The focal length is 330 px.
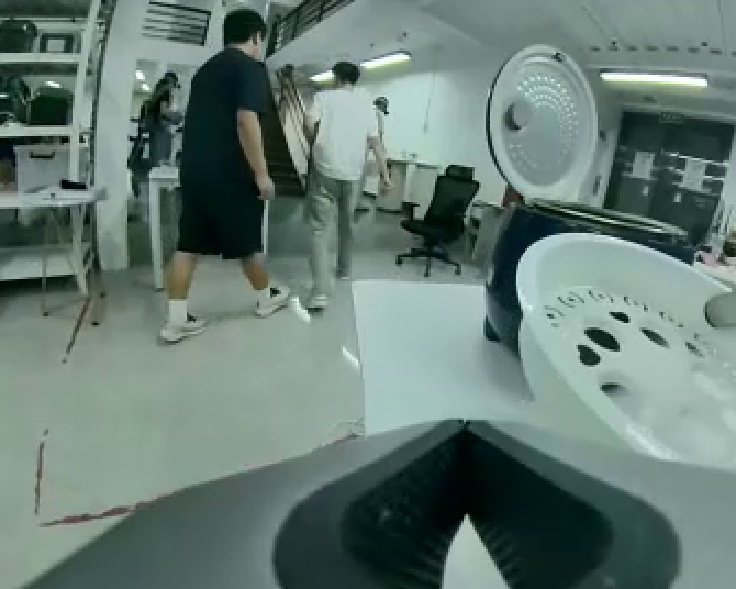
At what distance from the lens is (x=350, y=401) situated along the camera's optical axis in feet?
4.959

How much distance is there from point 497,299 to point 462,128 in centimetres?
413.8

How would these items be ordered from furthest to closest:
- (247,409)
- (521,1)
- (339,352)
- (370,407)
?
(521,1) → (339,352) → (247,409) → (370,407)

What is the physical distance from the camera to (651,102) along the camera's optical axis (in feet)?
9.961

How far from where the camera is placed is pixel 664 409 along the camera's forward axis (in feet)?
0.466

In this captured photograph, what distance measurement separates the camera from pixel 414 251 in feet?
11.163

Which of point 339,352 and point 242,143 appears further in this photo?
point 339,352

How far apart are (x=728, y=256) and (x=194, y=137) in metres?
3.818

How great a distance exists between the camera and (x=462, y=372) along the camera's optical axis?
1.346ft

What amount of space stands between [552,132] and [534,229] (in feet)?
0.872

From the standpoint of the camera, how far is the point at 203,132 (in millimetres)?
1452

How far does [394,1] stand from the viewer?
262.0 cm

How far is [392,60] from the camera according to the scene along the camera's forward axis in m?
4.170

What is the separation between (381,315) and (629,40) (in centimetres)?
413.2

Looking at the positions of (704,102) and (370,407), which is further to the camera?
(704,102)

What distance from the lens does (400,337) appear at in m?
0.486

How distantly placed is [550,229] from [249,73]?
161.2 cm

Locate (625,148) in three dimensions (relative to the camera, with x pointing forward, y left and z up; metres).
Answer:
(3.848, -3.938, 2.293)

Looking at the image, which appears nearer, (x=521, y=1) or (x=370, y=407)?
(x=370, y=407)

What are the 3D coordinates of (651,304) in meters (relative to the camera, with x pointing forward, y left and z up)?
(0.204, -0.223, -0.014)

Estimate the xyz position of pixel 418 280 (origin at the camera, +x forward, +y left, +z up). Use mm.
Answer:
(2919, -440, 123)

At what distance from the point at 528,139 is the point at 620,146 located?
5.436 m

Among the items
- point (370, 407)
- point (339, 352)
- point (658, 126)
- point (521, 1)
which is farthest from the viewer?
point (658, 126)
